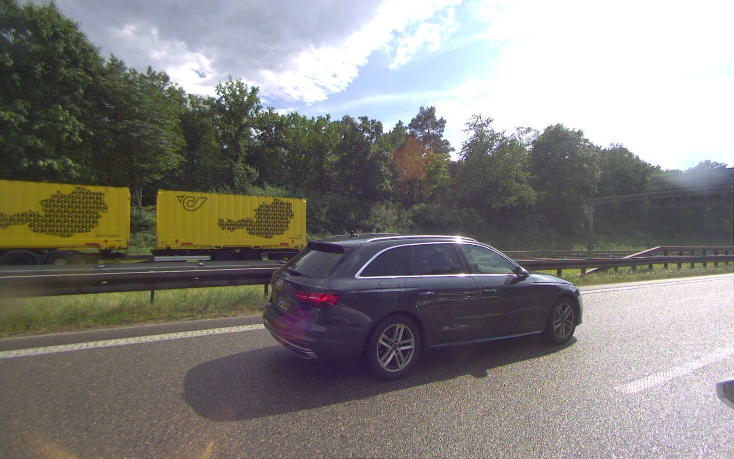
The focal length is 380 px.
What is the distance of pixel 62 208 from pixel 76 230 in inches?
40.1

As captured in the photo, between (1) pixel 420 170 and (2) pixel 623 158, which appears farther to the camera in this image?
(2) pixel 623 158

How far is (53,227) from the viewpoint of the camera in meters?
15.9

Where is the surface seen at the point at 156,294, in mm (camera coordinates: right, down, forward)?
(-3969, 1120, 7013)

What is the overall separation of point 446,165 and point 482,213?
795cm

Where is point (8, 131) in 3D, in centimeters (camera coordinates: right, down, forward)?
(-2075, -558, 2160)

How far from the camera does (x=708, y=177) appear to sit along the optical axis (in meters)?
38.9

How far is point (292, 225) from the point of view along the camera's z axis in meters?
21.3

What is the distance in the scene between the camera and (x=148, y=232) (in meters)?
17.7

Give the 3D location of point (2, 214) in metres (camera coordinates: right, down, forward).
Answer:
(-14.72, -0.70, 15.07)

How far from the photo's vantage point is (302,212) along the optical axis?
21.6 m

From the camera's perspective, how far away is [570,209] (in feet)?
187

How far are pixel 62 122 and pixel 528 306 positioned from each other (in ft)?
94.1

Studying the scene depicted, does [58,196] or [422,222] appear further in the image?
[422,222]

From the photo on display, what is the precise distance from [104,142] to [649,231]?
83154 mm

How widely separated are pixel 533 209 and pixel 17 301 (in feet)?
198

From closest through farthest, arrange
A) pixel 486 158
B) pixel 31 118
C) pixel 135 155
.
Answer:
pixel 31 118
pixel 135 155
pixel 486 158

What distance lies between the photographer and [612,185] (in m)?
62.9

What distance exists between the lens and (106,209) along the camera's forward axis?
16.9 metres

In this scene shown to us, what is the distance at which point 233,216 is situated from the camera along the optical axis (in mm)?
19656

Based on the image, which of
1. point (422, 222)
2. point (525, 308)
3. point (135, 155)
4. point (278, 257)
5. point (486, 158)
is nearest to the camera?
point (278, 257)

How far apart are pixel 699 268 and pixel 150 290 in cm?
2087

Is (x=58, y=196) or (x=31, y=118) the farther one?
(x=31, y=118)
